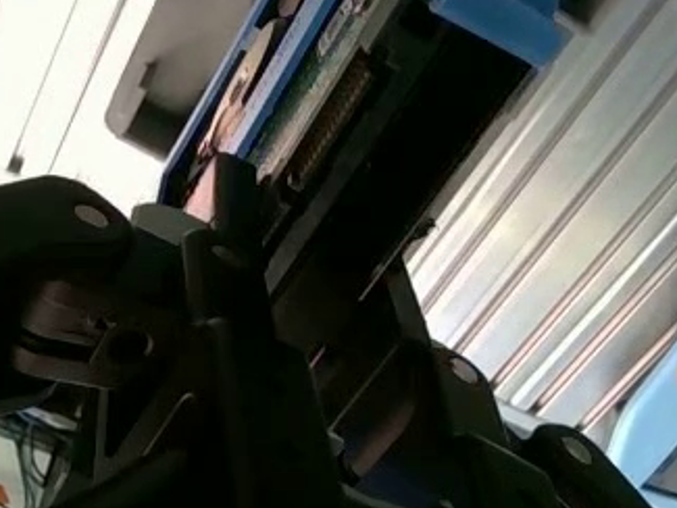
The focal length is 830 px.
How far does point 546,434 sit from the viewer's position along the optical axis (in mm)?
124

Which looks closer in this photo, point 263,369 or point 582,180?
point 263,369

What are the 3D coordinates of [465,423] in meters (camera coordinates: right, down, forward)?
(0.017, 0.023, 0.112)

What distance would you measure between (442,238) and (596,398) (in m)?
0.181

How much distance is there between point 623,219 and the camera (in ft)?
1.780

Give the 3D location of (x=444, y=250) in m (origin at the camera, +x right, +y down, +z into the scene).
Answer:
(0.067, -0.001, 0.543)

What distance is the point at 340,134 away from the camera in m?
0.133

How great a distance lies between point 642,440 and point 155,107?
389 mm

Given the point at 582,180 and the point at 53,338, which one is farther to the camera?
the point at 582,180

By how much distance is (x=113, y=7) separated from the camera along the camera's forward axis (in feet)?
1.483

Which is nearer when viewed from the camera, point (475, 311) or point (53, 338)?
point (53, 338)

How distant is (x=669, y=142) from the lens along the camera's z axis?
1.702 ft

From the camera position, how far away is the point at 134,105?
0.460 meters

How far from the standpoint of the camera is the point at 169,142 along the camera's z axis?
0.460 m

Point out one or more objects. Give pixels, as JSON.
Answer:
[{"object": "disk", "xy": [309, 96]}]

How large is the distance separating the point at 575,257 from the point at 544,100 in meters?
0.110

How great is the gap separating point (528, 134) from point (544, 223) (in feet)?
0.205

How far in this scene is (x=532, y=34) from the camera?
119 mm
